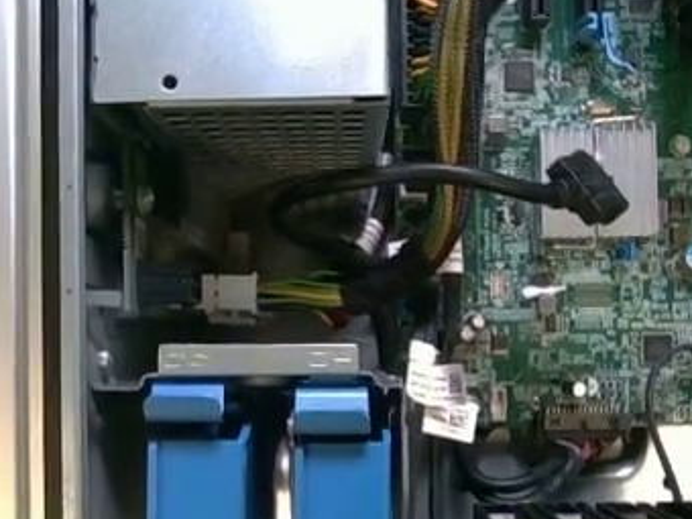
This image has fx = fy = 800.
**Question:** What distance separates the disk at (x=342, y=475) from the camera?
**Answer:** Approximately 17.1 cm

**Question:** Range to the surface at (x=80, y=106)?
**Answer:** Approximately 16.9 cm

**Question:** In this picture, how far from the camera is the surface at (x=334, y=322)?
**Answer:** Approximately 26.5 cm

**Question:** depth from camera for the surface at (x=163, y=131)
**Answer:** Approximately 19.1 cm

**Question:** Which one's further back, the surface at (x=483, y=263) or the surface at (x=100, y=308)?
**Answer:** The surface at (x=483, y=263)

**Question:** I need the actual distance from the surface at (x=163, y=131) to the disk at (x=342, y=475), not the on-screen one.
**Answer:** Approximately 9.0 cm

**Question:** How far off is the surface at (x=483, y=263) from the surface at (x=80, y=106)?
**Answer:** Approximately 18.6 cm

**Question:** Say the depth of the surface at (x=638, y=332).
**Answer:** Approximately 31.3 cm

